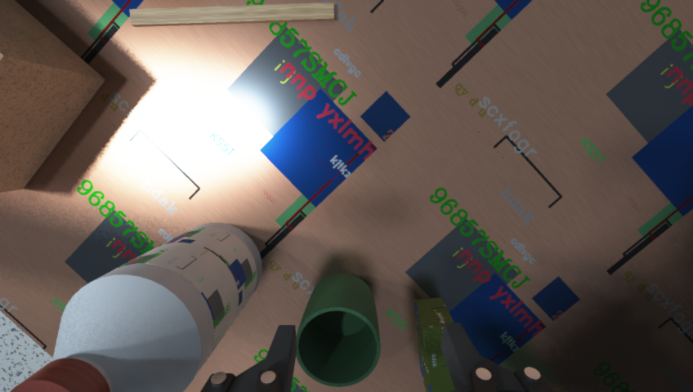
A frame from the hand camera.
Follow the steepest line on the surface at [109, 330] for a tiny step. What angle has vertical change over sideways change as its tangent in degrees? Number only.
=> 56
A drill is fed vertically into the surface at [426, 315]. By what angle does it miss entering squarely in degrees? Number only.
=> 90
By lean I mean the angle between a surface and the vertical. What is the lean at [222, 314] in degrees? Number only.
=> 0
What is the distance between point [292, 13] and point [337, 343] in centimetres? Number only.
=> 23.7
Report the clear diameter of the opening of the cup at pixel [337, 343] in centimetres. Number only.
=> 4.8
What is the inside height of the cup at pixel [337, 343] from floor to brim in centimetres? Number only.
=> 5.5
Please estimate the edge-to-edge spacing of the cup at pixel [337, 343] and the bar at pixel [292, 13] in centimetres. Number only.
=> 18.2
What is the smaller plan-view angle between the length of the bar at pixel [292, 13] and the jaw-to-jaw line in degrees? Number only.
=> 1
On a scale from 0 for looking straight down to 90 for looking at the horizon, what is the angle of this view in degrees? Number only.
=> 9
